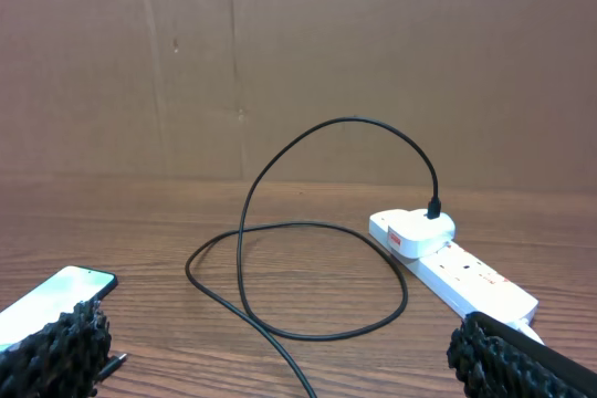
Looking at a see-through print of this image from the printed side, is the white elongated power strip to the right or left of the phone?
Right
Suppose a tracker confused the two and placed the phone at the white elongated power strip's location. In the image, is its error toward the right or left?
Right
